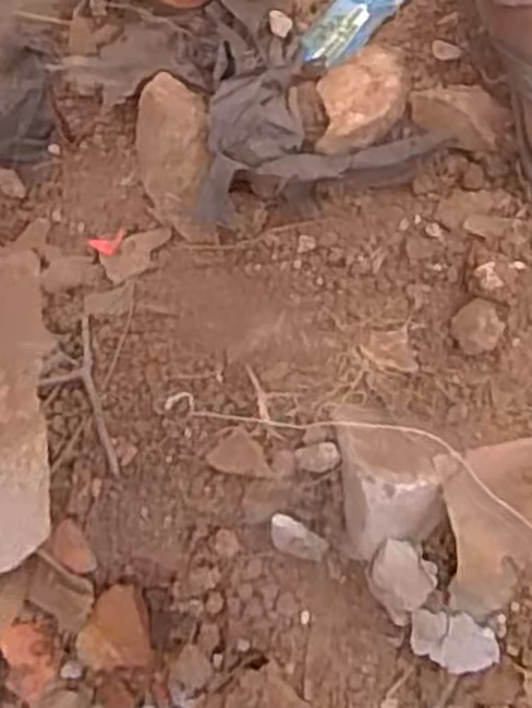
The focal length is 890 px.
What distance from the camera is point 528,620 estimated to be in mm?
556

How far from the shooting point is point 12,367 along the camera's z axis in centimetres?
51.9

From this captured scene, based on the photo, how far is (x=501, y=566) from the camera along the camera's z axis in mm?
547

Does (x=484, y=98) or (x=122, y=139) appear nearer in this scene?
(x=484, y=98)

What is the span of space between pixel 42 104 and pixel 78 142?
4.1 centimetres

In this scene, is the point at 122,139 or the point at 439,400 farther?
the point at 122,139

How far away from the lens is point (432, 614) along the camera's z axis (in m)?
0.560

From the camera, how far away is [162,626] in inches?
24.47

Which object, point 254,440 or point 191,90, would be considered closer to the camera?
point 254,440

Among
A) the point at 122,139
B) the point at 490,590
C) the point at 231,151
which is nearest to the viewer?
the point at 490,590

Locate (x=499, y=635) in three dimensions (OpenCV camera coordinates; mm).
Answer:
(140, 166, 560)

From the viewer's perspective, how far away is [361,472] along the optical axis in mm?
537

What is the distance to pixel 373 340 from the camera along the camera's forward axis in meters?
0.579

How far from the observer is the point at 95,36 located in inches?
26.82

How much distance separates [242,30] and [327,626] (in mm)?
432

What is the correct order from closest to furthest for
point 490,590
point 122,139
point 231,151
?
point 490,590 → point 231,151 → point 122,139

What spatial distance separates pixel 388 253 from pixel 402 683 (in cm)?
26.7

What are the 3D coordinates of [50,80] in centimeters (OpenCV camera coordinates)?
(-17.1, -21.6, 68.3)

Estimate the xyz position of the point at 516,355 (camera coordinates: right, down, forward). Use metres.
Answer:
(0.154, 0.000, 0.552)

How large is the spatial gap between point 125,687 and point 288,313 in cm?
27.0

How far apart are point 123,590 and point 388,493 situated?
0.196 meters

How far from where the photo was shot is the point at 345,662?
0.572 metres

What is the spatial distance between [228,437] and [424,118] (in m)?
0.250
